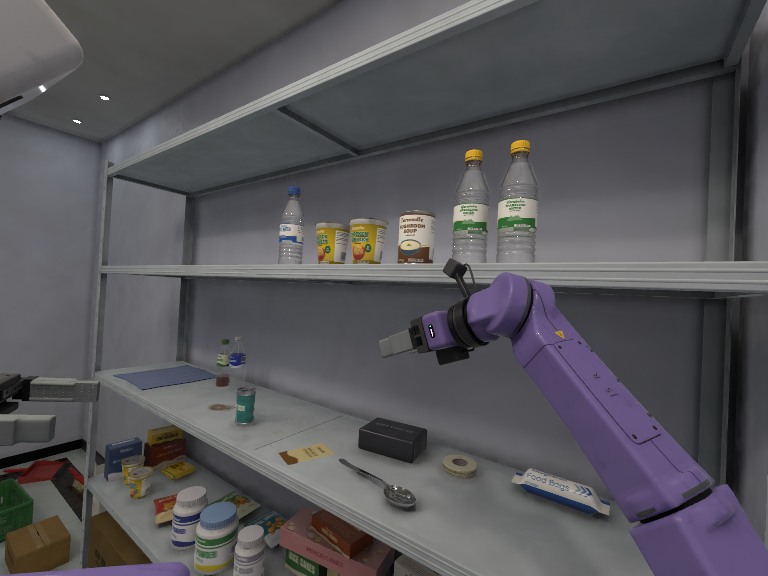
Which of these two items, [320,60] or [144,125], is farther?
[144,125]

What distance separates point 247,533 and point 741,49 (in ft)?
5.635

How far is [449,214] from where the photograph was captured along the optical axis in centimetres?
107.0

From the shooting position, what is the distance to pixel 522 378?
927 mm

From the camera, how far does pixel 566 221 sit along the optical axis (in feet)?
2.895

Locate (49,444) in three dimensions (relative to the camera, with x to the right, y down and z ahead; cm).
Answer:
(-267.4, 125.1, 275.6)

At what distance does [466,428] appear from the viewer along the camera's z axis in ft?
3.315

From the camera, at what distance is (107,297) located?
2.732m

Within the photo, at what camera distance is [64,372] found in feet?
9.236

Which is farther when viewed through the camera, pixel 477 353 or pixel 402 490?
pixel 477 353

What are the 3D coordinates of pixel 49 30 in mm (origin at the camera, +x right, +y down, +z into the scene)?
(-162, -125, 167)

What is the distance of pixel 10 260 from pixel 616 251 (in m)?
3.738

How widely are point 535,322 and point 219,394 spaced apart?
1359 millimetres

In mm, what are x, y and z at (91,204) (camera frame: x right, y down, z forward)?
(-2477, -707, 2919)

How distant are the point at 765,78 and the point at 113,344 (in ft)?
11.423

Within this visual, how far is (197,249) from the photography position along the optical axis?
195.2 centimetres

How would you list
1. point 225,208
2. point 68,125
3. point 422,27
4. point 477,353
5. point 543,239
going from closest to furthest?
point 422,27, point 543,239, point 477,353, point 225,208, point 68,125

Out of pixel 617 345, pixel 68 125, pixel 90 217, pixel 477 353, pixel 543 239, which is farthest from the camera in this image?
pixel 90 217

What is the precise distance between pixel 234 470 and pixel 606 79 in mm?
2021

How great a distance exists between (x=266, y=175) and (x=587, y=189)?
125.9 cm

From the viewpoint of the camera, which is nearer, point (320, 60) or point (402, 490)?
point (402, 490)

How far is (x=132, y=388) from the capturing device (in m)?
1.404

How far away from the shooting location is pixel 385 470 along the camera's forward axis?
86.0cm
